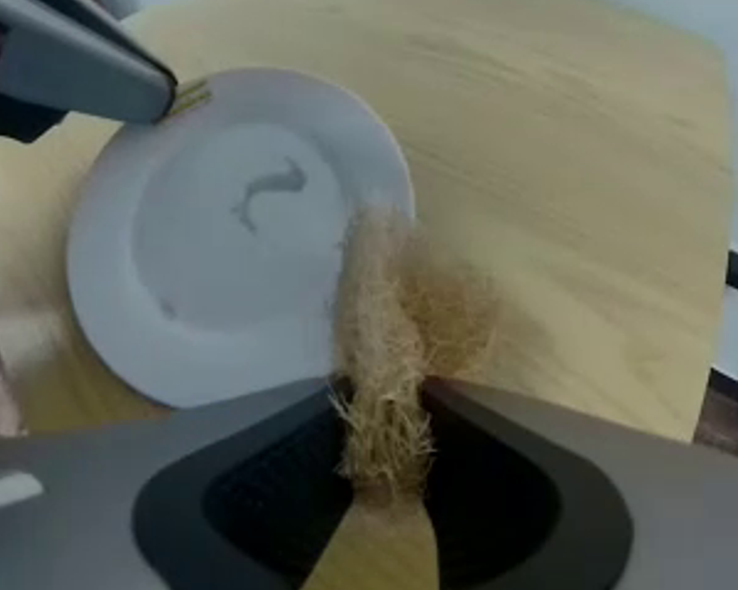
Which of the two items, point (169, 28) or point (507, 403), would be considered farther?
point (169, 28)

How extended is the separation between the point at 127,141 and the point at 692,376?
0.900 ft

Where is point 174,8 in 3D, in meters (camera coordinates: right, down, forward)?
(-0.240, -0.319, 0.326)

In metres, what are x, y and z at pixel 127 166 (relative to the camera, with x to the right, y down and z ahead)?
(-0.119, -0.056, 0.157)

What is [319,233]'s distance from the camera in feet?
0.520

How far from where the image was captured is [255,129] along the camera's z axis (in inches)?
6.38

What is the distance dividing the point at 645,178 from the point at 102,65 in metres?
0.272

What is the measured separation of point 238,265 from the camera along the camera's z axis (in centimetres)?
15.9

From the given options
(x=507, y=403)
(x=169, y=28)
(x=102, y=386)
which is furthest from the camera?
(x=169, y=28)

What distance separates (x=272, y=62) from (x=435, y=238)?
0.653ft

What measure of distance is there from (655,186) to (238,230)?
0.722 feet

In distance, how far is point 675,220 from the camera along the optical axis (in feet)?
0.517

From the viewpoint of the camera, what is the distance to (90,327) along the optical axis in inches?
5.69

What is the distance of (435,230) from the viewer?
166 mm

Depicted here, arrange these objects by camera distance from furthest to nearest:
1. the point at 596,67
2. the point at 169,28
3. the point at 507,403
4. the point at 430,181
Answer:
the point at 169,28 > the point at 596,67 > the point at 430,181 > the point at 507,403

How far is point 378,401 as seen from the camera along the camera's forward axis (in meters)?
0.101

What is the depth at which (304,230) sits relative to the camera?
16.0 cm

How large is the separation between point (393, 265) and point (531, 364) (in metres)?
0.068

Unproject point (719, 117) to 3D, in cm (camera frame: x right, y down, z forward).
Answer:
(26.8, -11.8, 19.2)

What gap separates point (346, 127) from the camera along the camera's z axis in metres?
0.153

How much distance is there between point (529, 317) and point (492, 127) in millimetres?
119

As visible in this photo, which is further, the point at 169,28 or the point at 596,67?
the point at 169,28

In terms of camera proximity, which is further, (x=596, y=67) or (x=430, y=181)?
(x=596, y=67)
